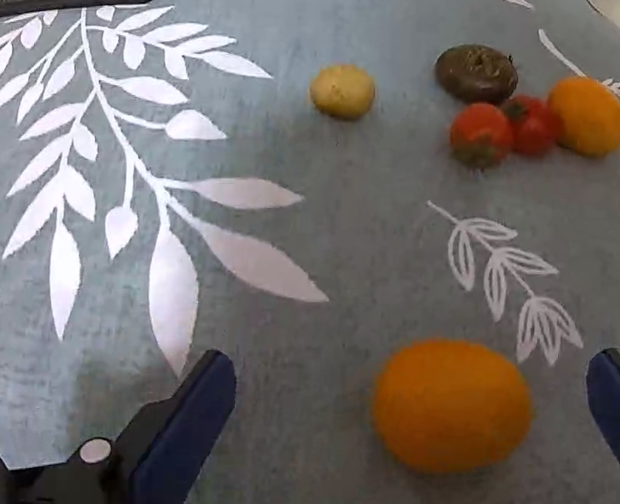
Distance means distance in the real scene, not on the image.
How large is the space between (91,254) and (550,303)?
0.165 meters

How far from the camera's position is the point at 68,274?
145mm

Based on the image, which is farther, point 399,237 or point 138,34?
point 138,34

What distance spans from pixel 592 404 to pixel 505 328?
0.048 m

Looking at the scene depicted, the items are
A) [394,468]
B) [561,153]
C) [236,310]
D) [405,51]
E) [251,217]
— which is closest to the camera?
[394,468]

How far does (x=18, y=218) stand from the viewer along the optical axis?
0.516 feet

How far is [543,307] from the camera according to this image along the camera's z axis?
14.4cm

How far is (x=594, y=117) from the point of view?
176 mm

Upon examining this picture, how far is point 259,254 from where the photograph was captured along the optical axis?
0.154 metres

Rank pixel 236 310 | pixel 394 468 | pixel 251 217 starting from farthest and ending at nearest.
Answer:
pixel 251 217 > pixel 236 310 > pixel 394 468

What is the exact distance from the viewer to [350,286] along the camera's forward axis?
0.487 feet

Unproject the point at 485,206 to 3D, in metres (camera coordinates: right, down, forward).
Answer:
(0.069, -0.018, 0.170)

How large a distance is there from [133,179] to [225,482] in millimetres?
117

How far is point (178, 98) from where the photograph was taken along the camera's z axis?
0.657ft

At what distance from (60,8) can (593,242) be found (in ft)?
1.171

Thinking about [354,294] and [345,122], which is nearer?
[354,294]

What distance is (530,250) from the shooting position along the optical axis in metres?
0.159

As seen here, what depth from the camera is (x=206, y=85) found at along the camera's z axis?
20.6cm

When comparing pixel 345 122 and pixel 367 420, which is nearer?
pixel 367 420

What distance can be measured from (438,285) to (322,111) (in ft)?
0.309

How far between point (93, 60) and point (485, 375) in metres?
0.245

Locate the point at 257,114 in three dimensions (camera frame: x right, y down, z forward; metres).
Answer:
(-0.025, -0.060, 0.195)

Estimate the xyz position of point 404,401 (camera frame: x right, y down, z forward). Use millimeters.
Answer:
(21, 36, 102)
